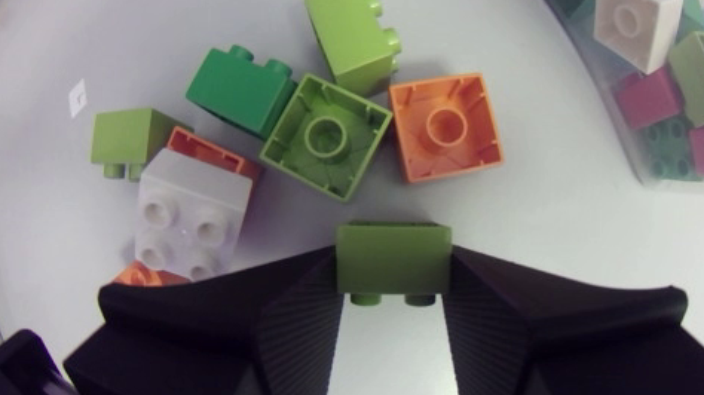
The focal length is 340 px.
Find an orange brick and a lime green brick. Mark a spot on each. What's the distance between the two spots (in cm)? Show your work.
Orange brick: pixel (449, 144), depth ≈ 10.4 cm
Lime green brick: pixel (392, 254), depth ≈ 8.9 cm
Gap in the image plane ≈ 3.5 cm
Depth gap = 10.4 − 8.9 = 1.5 cm
Distance = √(gap in the image plane² + depth gap²) = √(3.5² + 1.5²) = 3.8 cm
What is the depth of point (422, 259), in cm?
8.9
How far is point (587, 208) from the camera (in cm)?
12.7
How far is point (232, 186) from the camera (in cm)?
8.7
